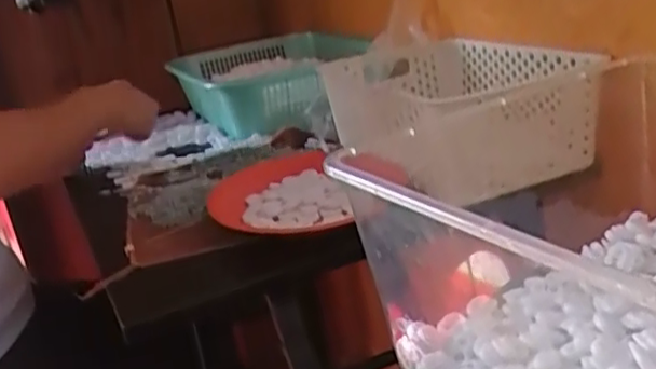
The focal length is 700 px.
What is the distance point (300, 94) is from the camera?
3.354 feet

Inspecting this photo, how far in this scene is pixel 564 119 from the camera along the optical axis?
0.694 meters

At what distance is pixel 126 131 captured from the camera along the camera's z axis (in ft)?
2.919

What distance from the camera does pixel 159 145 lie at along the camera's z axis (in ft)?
3.556

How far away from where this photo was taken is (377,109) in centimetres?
96.0

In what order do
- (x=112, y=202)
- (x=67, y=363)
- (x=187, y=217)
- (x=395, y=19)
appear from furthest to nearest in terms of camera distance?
(x=395, y=19) > (x=112, y=202) > (x=187, y=217) > (x=67, y=363)

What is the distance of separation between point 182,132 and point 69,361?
498 millimetres

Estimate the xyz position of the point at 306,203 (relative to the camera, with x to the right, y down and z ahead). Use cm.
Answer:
(-2.1, 1.9, 70.9)

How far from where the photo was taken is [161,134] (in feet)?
3.661

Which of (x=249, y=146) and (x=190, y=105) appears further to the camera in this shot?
(x=190, y=105)

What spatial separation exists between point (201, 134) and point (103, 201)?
0.211 metres

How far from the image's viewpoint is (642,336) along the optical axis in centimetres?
38.6

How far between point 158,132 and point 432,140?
584mm

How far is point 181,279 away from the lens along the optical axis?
0.653 m

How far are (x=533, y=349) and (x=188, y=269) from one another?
344mm

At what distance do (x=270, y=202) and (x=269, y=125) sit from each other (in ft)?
1.159

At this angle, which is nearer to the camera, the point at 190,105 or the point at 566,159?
the point at 566,159

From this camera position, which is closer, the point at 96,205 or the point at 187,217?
the point at 187,217

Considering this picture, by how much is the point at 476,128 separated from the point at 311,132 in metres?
0.307

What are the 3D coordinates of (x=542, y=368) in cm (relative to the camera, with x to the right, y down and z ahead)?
(12.2, 10.4, 39.7)

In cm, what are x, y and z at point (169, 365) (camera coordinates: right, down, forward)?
(-14.5, 16.5, 63.9)

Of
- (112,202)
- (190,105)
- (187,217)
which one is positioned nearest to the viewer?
(187,217)

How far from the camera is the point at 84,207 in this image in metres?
0.902
